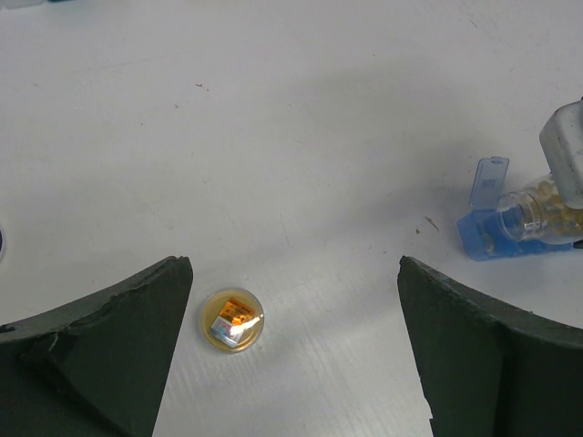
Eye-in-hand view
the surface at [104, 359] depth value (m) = 0.085
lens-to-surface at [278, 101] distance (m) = 0.296
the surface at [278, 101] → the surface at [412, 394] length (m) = 0.241
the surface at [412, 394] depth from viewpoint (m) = 0.235
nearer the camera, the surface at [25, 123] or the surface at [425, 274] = surface at [425, 274]
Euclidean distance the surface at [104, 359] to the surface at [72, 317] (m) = 0.013
